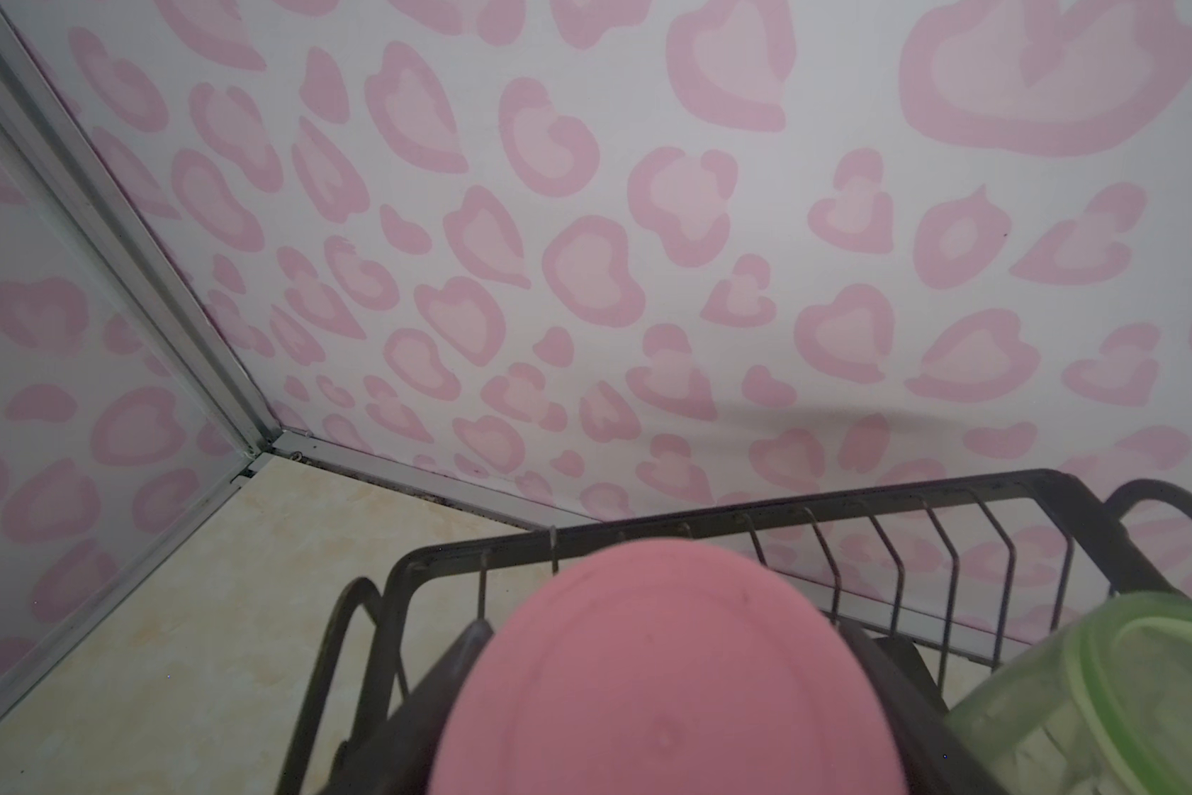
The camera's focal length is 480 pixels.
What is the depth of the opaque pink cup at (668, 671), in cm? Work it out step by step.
Actual span ≈ 5.8 cm
Edges: (471, 671), (862, 671)
Span in the image = 862 - 471 = 391 px
Distance from the camera = focal length * actual span / span in the image = 480 * 5.8 / 391 = 7.1 cm
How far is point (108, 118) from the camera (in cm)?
32.9
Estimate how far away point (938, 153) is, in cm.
21.8
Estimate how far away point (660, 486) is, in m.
0.417
